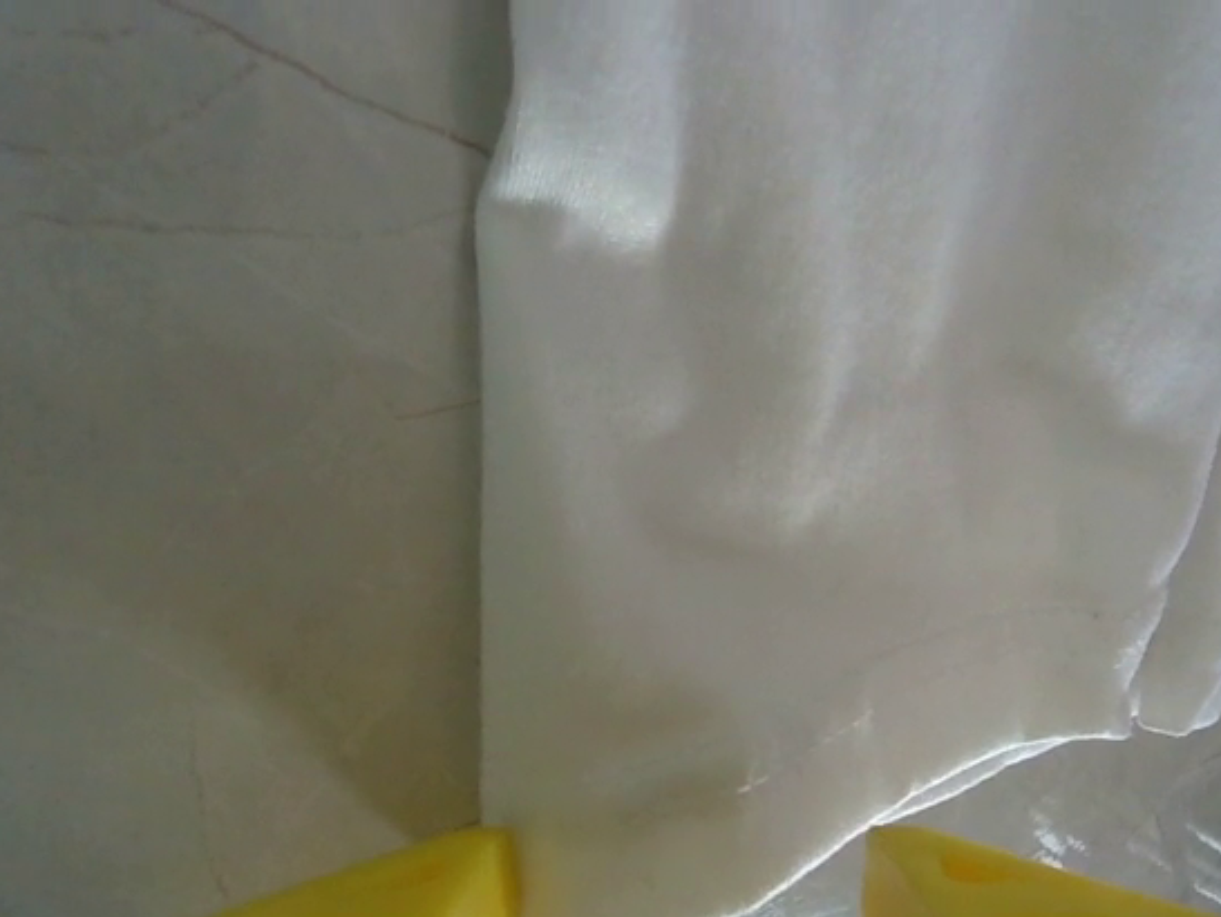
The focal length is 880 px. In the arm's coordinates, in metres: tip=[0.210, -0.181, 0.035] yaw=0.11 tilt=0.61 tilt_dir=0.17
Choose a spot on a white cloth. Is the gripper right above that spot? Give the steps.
White cloth: pixel (947, 363)
Going straight down, the gripper lands at: (658, 838)
Offset right in the picture: about 0.048 m
Offset up in the picture: about 0.045 m
Picture right, in the arm's axes = (cos(yaw), sin(yaw)) = (cos(0.11), sin(0.11)) = (0.994, 0.110)
Picture up, in the arm's axes = (-sin(yaw), cos(yaw)) = (-0.110, 0.994)
Move = offset right * picture right + offset up * picture up = 0.048 * (0.994, 0.110) + 0.045 * (-0.110, 0.994) = (0.043, 0.050) m
New position = tip + move = (0.210, -0.181) + (0.043, 0.050) = (0.253, -0.131) m
Distance to move = sqrt(0.043^2 + 0.050^2) = 0.066 m
Lined up (within 0.02 m)? 0.066 >= 0.02, so no
